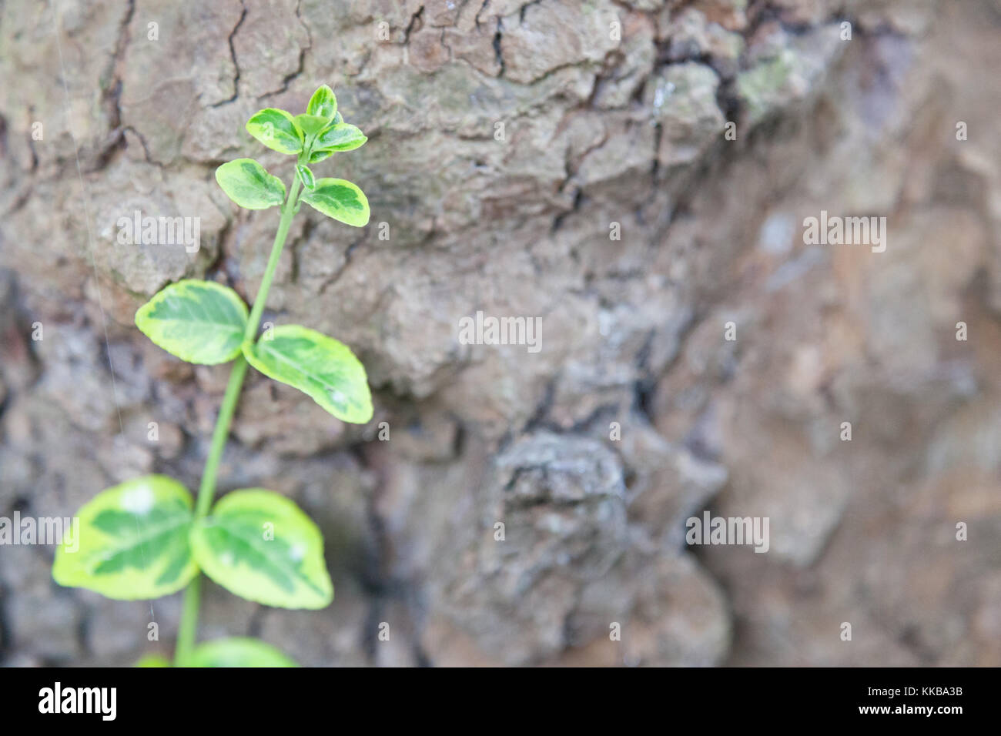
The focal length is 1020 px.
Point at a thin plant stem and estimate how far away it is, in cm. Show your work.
Pixel: (226, 419)
Edge pixels: (174, 663), (294, 174)
Span in pixels = √((294 − 174)² + (663 − 174)²) = 504 px
Actual span ≈ 9.0 cm
Depth = focal length × actual span ÷ span in pixels = 1020 × 9.0 ÷ 504 = 18.2 cm
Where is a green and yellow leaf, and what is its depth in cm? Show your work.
Pixel: (263, 550)
Edge pixels: (206, 516), (333, 592)
Span in pixels = √((333 − 206)² + (592 − 516)²) = 148 px
Actual span ≈ 2.6 cm
Depth = focal length × actual span ÷ span in pixels = 1020 × 2.6 ÷ 148 = 17.9 cm
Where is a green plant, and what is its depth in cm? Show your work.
Pixel: (216, 333)
Edge pixels: (164, 662), (324, 85)
Span in pixels = √((324 − 164)² + (662 − 85)²) = 599 px
Actual span ≈ 10.5 cm
Depth = focal length × actual span ÷ span in pixels = 1020 × 10.5 ÷ 599 = 17.9 cm
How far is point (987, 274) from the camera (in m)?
0.226
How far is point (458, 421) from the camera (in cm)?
21.0
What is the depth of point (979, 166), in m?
0.223
